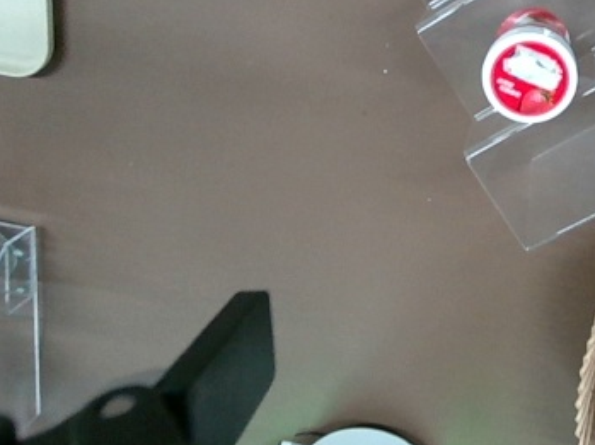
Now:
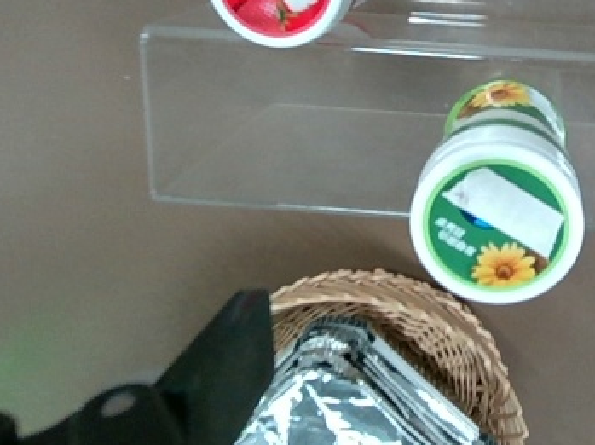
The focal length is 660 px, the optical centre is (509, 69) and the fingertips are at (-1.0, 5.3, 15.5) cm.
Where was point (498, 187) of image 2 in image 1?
out of view
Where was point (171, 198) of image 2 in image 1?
[536, 244]
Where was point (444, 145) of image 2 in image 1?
out of view
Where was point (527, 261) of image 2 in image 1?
out of view
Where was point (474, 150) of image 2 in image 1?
out of view
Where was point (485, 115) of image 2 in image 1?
out of view
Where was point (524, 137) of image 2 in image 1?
out of view
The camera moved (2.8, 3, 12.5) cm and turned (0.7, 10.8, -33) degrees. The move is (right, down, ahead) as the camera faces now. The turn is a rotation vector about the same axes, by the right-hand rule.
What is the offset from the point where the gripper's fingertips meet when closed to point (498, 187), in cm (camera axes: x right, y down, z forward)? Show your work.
Match in image 1: out of view, so can't triangulate
Estimated depth ≈ 20.1 cm
Right of the camera = (x - centre x) * depth / focal length = (498 - 509) * 20.1 / 660 = -0.3 cm
Down from the camera = (y - centre y) * depth / focal length = (187 - 69) * 20.1 / 660 = 3.6 cm
Offset = (right, down, depth) - fingertips = (-0.3, 3.6, 20.1) - (-1.0, 5.3, 15.5) = (0.7, -1.7, 4.6) cm
If I closed now, would that point be between the fingertips? no
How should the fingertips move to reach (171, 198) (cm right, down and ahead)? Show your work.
Match in image 1: (536, 244)
Lens distortion: small
With the camera's turn undone = (536, 244) rotated by (-0.7, -10.8, 33) degrees = (312, 207)
Parallax in x = 312 - 171 = 141 px
Pixels from centre = 312 - 509 = -197 px
Depth = (focal length * move right - pixels from centre * move ahead) / parallax = (660 * 2.8 - (-197) * 12.5) / 141 = (1848 - (-2462.5)) / 141 = 4310.5 / 141 = 30.6 cm
Right of the camera ≈ -15.8 cm
Down from the camera ≈ 6.1 cm
Offset = (right, down, depth) - fingertips = (-15.8, 6.1, 30.6) - (-1.0, 5.3, 15.5) = (-14.8, 0.8, 15.1) cm
If I closed now, would that point be between the fingertips? no
